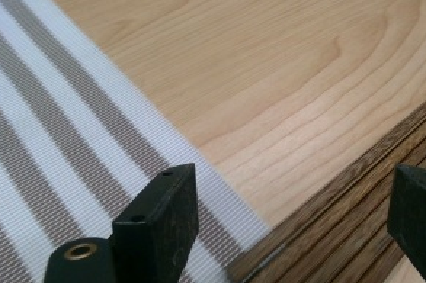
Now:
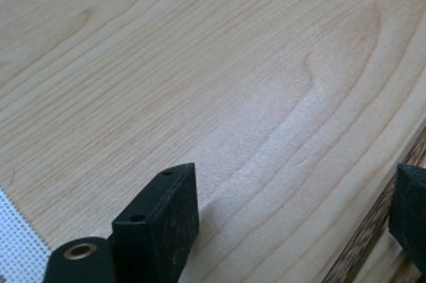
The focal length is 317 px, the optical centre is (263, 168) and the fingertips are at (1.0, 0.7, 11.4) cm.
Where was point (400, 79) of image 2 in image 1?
[398, 56]
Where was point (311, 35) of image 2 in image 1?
[340, 26]
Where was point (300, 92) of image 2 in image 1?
[332, 56]
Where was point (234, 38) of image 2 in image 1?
[288, 22]
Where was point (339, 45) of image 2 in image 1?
[358, 34]
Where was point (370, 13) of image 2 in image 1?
[380, 18]
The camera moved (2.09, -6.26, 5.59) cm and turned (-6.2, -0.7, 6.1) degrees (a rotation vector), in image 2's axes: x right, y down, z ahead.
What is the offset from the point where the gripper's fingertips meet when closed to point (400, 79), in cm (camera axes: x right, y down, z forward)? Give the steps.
Match in image 1: (398, 56)
Lens distortion: small
With the camera's turn undone = (398, 56) rotated by (6.2, 0.7, -6.1) degrees = (394, 0)
Shift in y = 0 - 79 = -79 px
Pixels from centre = 0 - 168 = -168 px
Depth = (focal length · move down - pixels from centre · move ahead) / shift = (317 · (-6.26) - (-168) · 5.59) / (-79) = (-1984.42 - (-939.12)) / (-79) = -1045.3 / (-79) = 13.2 cm
Right of the camera = (x - centre x) · depth / focal length = (400 - 263) · 13.2 / 317 = 5.7 cm
Down from the camera = (y - centre y) · depth / focal length = (79 - 168) · 13.2 / 317 = -3.7 cm
Offset = (right, down, depth) - fingertips = (5.7, -3.7, 13.2) - (1.0, 0.7, 11.4) = (4.7, -4.4, 1.8) cm
Between the fingers? no
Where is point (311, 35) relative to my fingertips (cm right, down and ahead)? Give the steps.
Match in image 1: (340, 26)
Lens distortion: small
With the camera's turn undone = (340, 26) rotated by (6.2, 0.7, -6.1) degrees = (330, -26)
Shift in y = -26 - 35 = -61 px
Pixels from centre = -26 - 168 = -194 px
Depth = (focal length · move down - pixels from centre · move ahead) / shift = (317 · (-6.26) - (-194) · 5.59) / (-61) = (-1984.42 - (-1084.46)) / (-61) = -899.96 / (-61) = 14.8 cm
Right of the camera = (x - centre x) · depth / focal length = (311 - 263) · 14.8 / 317 = 2.2 cm
Down from the camera = (y - centre y) · depth / focal length = (35 - 168) · 14.8 / 317 = -6.2 cm
Offset = (right, down, depth) - fingertips = (2.2, -6.2, 14.8) - (1.0, 0.7, 11.4) = (1.2, -6.9, 3.4) cm
Between the fingers? no
